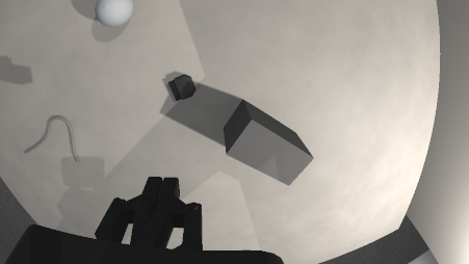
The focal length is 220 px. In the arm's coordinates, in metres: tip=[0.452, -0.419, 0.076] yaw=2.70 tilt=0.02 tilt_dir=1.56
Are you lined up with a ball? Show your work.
Ball: at (113, 8)
Spot straight below the gripper: (185, 112)
Gap right in the picture ≈ -0.060 m
Gap up in the picture ≈ 0.118 m
Picture right, in the arm's axes = (cos(yaw), sin(yaw)) = (cos(2.70), sin(2.70)) = (-0.904, 0.427)
Picture up, in the arm's axes = (-sin(yaw), cos(yaw)) = (-0.427, -0.904)
Move = gap right × picture right + gap up × picture up = -0.060 × (-0.904, 0.427) + 0.118 × (-0.427, -0.904) = (0.004, -0.132) m
New position = tip + move = (0.452, -0.419) + (0.004, -0.132) = (0.456, -0.551) m
Length of the move = √(0.004² + (-0.132)²) = 0.132 m
Lined up (within 0.02 m)? 0.132 ≥ 0.02, so no
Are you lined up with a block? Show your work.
Block: at (265, 143)
Spot straight below the gripper: (185, 112)
Gap right in the picture ≈ 0.081 m
Gap up in the picture ≈ -0.008 m
Picture right, in the arm's axes = (cos(yaw), sin(yaw)) = (cos(2.70), sin(2.70)) = (-0.904, 0.427)
Picture up, in the arm's axes = (-sin(yaw), cos(yaw)) = (-0.427, -0.904)
Move = gap right × picture right + gap up × picture up = 0.081 × (-0.904, 0.427) + (-0.008) × (-0.427, -0.904) = (-0.070, 0.042) m
New position = tip + move = (0.452, -0.419) + (-0.070, 0.042) = (0.382, -0.377) m
Length of the move = √((-0.070)² + 0.042²) = 0.082 m
Lined up (within 0.02 m)? 0.082 ≥ 0.02, so no
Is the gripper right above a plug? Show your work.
Plug: at (182, 87)
Spot straight below the gripper: (185, 112)
Gap right in the picture ≈ -0.001 m
Gap up in the picture ≈ 0.030 m
Picture right, in the arm's axes = (cos(yaw), sin(yaw)) = (cos(2.70), sin(2.70)) = (-0.904, 0.427)
Picture up, in the arm's axes = (-sin(yaw), cos(yaw)) = (-0.427, -0.904)
Move = gap right × picture right + gap up × picture up = -0.001 × (-0.904, 0.427) + 0.030 × (-0.427, -0.904) = (-0.012, -0.028) m
New position = tip + move = (0.452, -0.419) + (-0.012, -0.028) = (0.440, -0.447) m
Length of the move = √((-0.012)² + (-0.028)²) = 0.030 m
Lined up (within 0.02 m)? 0.030 ≥ 0.02, so no
